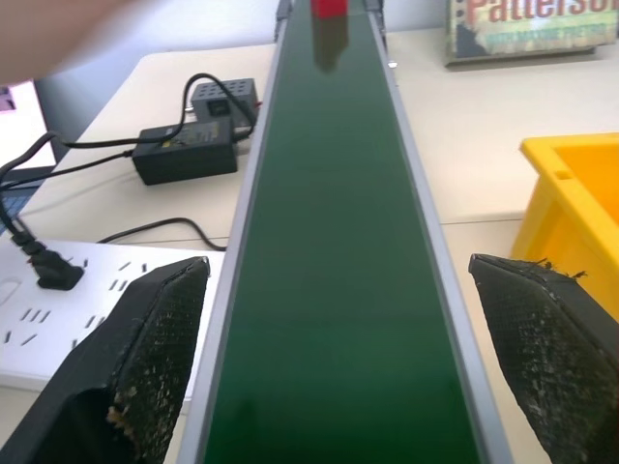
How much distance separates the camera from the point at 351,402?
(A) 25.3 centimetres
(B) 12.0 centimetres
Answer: B
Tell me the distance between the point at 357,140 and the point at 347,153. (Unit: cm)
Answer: 1.4 centimetres
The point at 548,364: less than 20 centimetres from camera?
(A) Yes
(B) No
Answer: A
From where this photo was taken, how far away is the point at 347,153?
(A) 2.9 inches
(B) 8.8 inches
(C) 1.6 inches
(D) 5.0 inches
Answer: B
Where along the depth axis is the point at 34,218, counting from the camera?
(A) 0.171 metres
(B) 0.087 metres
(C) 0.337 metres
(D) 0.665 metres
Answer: C
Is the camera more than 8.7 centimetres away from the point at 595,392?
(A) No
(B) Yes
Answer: A
